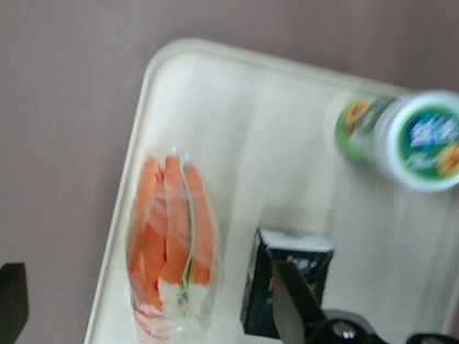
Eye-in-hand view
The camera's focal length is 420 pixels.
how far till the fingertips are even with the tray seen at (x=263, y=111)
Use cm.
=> 16.5
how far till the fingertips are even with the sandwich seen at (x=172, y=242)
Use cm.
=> 12.4
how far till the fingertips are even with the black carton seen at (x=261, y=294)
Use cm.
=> 13.0
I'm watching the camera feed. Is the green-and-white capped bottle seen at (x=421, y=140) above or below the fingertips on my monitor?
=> above
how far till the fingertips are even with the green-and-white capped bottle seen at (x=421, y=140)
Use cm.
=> 8.2
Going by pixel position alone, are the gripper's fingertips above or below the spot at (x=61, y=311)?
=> above
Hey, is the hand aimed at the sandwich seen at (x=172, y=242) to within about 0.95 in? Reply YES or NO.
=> NO
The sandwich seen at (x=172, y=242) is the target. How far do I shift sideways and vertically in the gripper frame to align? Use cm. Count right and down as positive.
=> 0.4, 4.4
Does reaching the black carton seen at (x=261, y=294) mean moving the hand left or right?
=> right
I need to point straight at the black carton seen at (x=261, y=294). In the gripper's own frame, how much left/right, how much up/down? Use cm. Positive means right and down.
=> 6.6, 8.5
